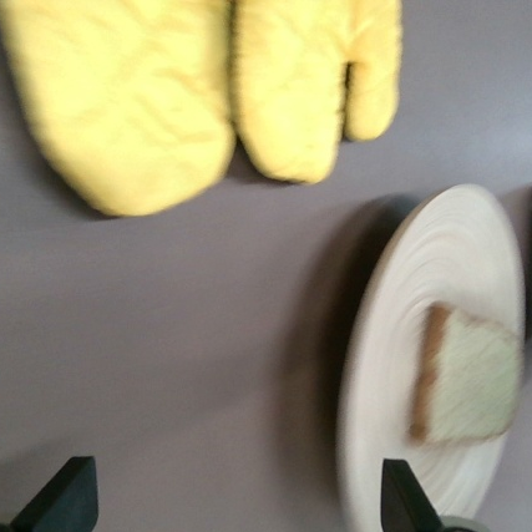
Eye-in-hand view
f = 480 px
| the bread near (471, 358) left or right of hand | right |
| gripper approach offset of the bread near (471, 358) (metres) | 0.227 |
